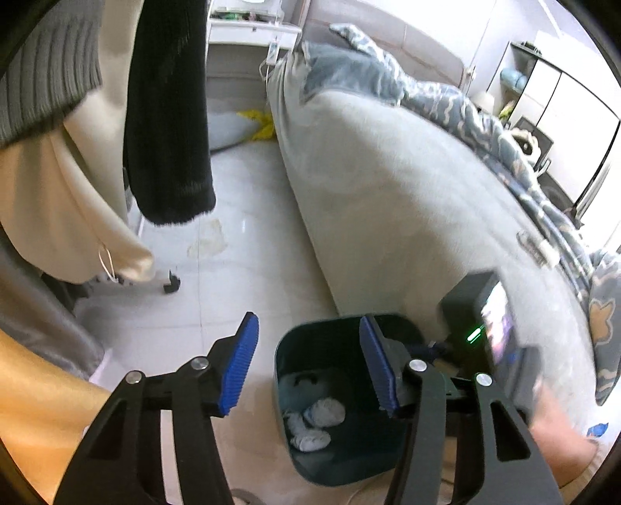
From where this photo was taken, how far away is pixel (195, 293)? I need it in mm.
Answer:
It's about 574 mm away.
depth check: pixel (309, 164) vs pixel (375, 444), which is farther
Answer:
Pixel (309, 164), I'd say.
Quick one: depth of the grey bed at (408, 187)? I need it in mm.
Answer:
Somewhere near 363 mm.
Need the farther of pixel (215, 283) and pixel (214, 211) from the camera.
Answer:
Pixel (214, 211) lies farther out.
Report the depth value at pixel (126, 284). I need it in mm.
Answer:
Close to 516 mm.
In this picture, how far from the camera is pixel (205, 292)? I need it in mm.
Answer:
Depth: 584 mm.
